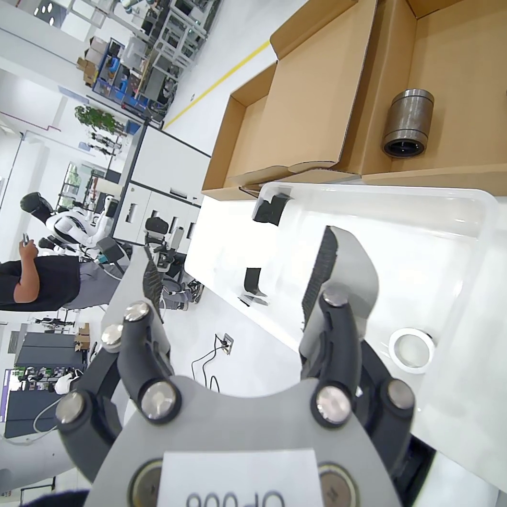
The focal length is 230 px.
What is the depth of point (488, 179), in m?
0.200
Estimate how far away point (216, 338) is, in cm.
188.6
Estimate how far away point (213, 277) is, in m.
0.639
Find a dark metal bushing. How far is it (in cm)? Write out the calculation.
Pixel: (409, 124)
Edges: (401, 158), (415, 88)
Size in pixels = √((415 - 401)² + (158 - 88)²) = 71 px
Actual size ≈ 8.8 cm
Depth = focal length · actual size / size in pixels = 230 · 8.8 / 71 = 28.5 cm
